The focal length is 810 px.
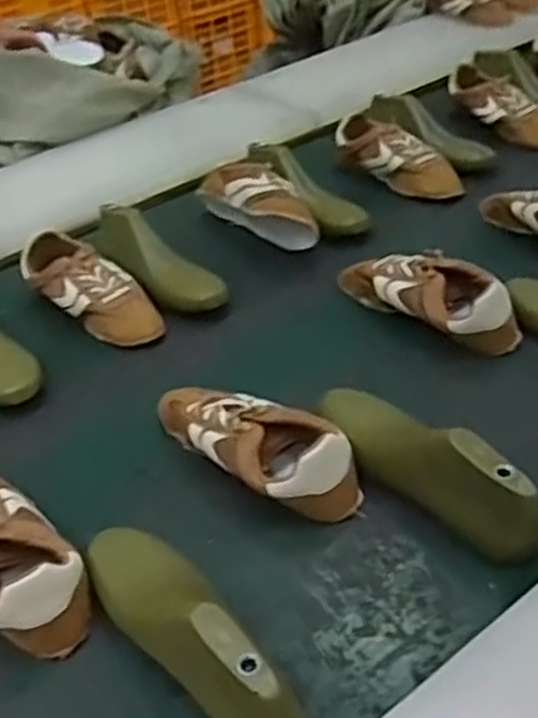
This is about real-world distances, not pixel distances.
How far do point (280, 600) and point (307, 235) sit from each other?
0.539 meters

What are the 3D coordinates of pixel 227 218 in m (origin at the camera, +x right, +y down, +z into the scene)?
(-0.062, -0.205, 1.207)

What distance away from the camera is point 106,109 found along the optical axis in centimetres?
146.0

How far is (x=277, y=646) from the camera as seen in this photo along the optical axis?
2.106ft

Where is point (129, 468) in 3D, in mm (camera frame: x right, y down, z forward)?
(-140, 110, 808)

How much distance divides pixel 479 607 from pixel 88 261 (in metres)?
0.648

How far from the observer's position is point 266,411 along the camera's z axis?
0.767 meters

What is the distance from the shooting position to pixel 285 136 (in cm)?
137.5

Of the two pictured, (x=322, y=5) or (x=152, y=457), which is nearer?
(x=152, y=457)

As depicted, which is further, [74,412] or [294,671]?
[74,412]

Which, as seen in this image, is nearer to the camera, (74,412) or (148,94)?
(74,412)

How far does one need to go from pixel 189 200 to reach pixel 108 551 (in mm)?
669

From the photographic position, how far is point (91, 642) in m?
0.647

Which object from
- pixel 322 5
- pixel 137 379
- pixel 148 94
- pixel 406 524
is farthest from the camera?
pixel 322 5

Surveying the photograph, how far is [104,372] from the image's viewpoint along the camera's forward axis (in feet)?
3.122

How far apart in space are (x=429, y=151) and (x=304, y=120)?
0.772 feet

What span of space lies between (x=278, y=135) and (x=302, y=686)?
990 millimetres

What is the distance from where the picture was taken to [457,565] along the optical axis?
69.6cm

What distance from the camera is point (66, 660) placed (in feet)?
2.100

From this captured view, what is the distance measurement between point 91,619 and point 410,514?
0.976 ft

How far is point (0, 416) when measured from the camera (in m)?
0.894

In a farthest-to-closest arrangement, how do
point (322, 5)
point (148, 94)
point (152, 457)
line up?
1. point (322, 5)
2. point (148, 94)
3. point (152, 457)

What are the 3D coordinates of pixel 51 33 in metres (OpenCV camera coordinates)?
(-0.459, -0.685, 1.747)
